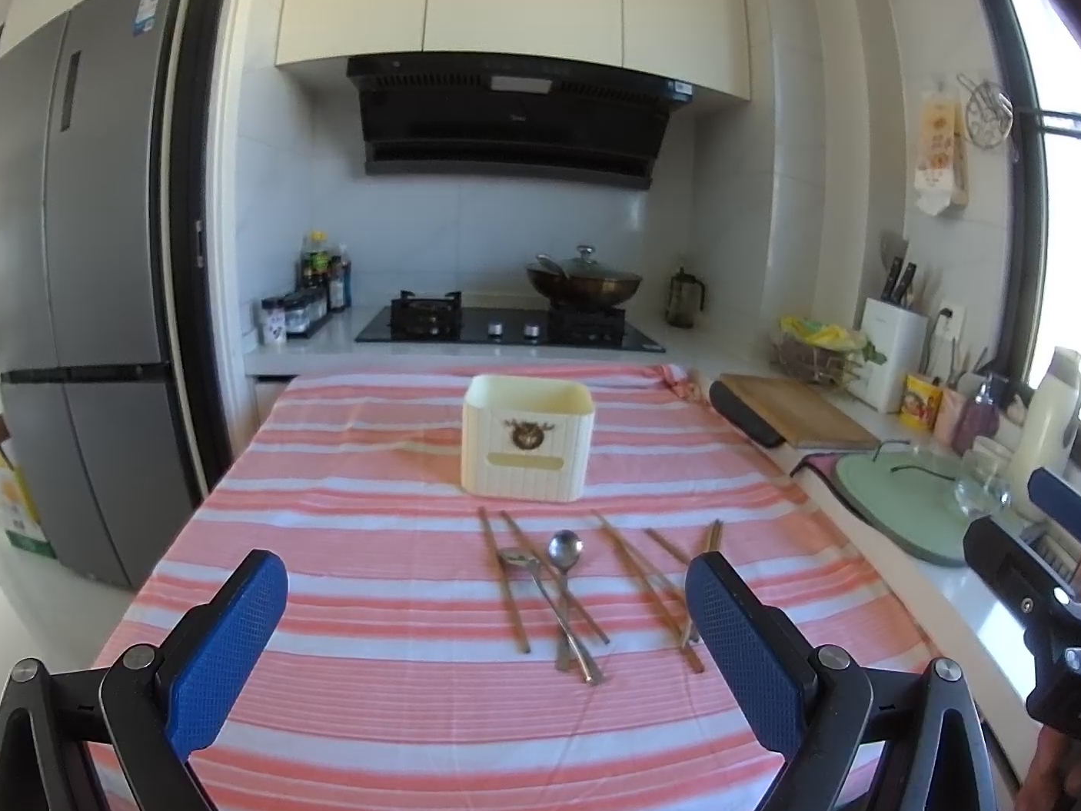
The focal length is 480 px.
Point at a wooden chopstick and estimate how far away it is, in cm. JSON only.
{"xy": [511, 606], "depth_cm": 43.0}
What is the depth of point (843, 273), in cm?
90.2
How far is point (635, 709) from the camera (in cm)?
31.5
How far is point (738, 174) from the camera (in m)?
1.071
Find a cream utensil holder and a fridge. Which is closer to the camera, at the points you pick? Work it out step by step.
Cream utensil holder: pixel (524, 429), depth ≈ 56.2 cm
Fridge: pixel (105, 440), depth ≈ 97.7 cm
Compare the depths: 56.2 < 97.7
Closer to the camera: cream utensil holder
